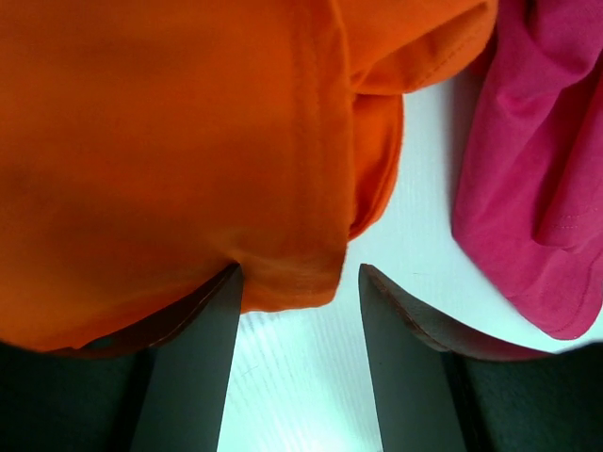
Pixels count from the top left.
Between the surface at 518,31 and the surface at 154,325, the nearer to the camera turns out to be the surface at 154,325.
From the surface at 482,135 to the surface at 518,31 it is 0.042 m.
The estimated distance from the surface at 30,307 to the surface at 252,405 is 0.120 m.
From the viewpoint of this photo, the surface at 30,307 is 0.138 m away.
Depth-wise, of the surface at 482,135 and the surface at 159,344, the nearer is the surface at 159,344.
The estimated depth of the surface at 497,250 from the camera is 0.208 m.
